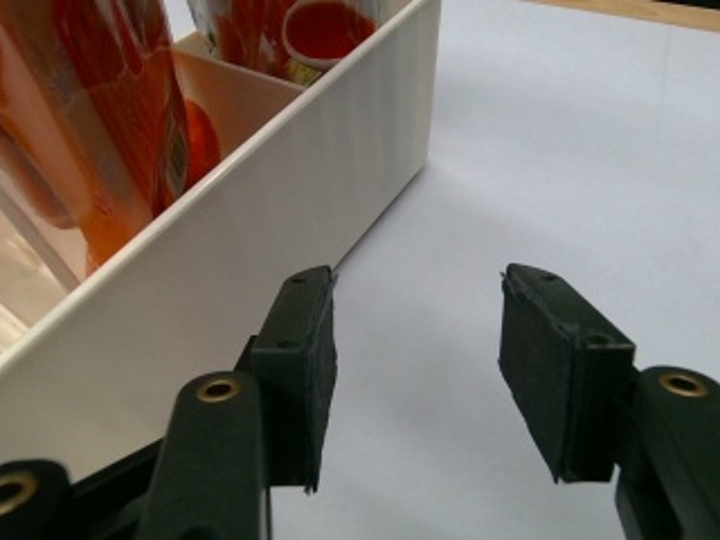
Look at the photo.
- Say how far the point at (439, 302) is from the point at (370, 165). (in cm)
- approx 6.2 cm
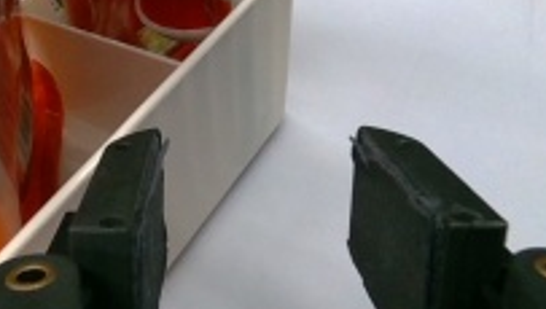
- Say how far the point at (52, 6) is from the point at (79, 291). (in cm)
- approx 23.8 cm
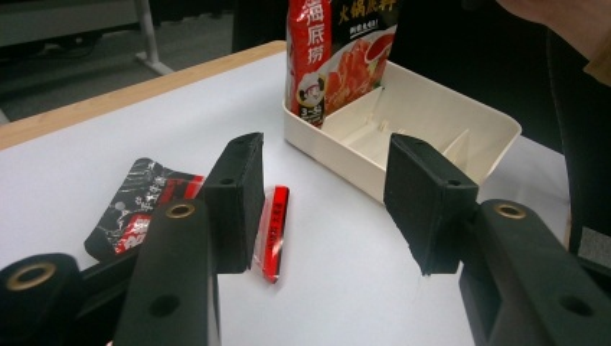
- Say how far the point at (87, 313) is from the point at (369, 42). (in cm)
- approx 36.1 cm
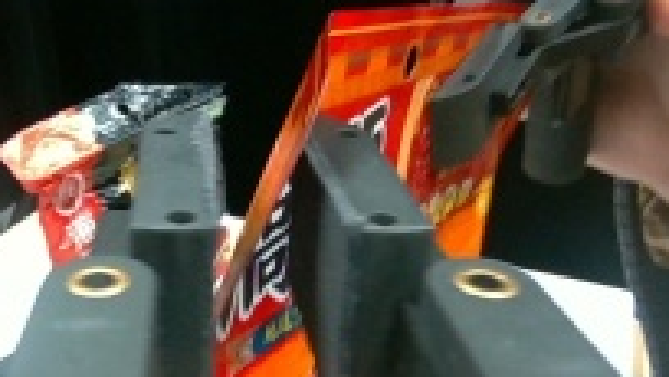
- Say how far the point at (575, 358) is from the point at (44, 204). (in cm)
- approx 35.4 cm
